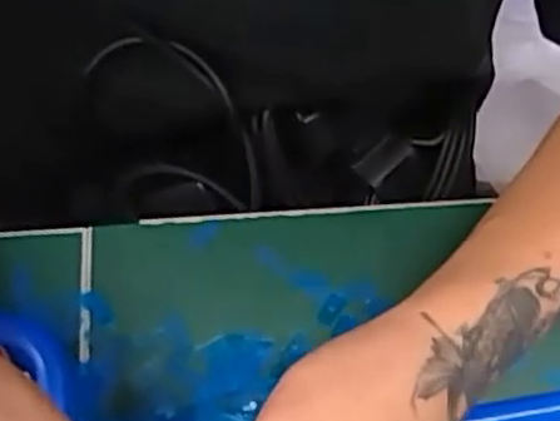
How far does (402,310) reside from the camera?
0.260 metres

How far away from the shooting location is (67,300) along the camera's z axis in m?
0.365

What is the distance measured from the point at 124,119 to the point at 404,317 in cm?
22.0

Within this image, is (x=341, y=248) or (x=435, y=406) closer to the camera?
(x=435, y=406)

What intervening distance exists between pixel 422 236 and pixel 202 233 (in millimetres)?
102

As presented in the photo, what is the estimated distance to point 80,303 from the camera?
0.364m

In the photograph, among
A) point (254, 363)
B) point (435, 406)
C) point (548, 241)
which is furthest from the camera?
point (254, 363)

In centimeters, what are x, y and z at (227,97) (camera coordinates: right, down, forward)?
(-2.5, -5.5, 40.3)

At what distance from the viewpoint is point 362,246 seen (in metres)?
0.370

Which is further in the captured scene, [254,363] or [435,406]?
[254,363]

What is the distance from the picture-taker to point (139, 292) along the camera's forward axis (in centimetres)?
36.7

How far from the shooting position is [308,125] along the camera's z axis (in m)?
0.435

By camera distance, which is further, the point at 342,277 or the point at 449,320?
the point at 342,277

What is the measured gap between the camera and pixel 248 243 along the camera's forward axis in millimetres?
375

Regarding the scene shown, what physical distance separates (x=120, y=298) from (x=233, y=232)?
0.059m

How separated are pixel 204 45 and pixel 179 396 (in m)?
0.162

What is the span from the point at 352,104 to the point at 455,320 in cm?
19.9

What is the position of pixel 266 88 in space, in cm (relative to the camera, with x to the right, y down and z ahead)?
(-0.7, -6.1, 41.4)

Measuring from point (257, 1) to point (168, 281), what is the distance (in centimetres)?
12.9

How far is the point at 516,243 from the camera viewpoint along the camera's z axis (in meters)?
0.282

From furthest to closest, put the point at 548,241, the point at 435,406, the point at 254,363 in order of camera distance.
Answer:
the point at 254,363 → the point at 548,241 → the point at 435,406

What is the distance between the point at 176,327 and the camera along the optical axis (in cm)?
36.1

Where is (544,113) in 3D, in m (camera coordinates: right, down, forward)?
(0.292, -0.107, 0.879)
